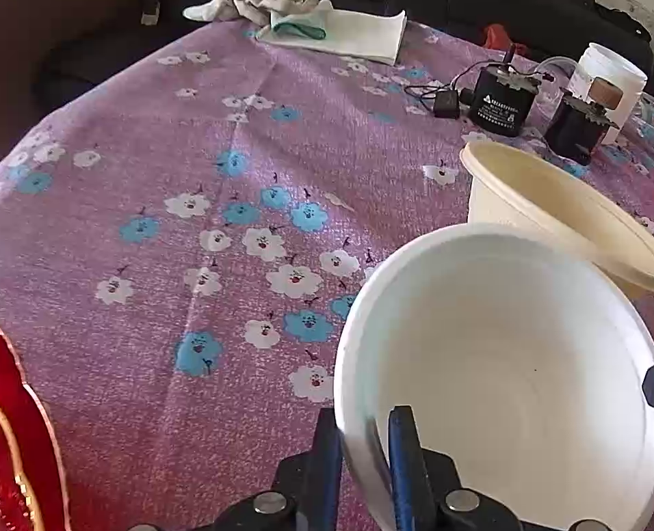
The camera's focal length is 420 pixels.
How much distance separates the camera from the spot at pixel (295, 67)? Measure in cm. 41.0 centimeters
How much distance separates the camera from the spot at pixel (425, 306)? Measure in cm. 14.9 centimeters
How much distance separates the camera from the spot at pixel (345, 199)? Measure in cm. 26.3 centimeters
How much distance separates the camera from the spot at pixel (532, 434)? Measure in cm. 14.2 centimeters
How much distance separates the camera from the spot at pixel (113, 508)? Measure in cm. 12.9 centimeters
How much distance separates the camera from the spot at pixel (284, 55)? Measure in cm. 42.7 centimeters
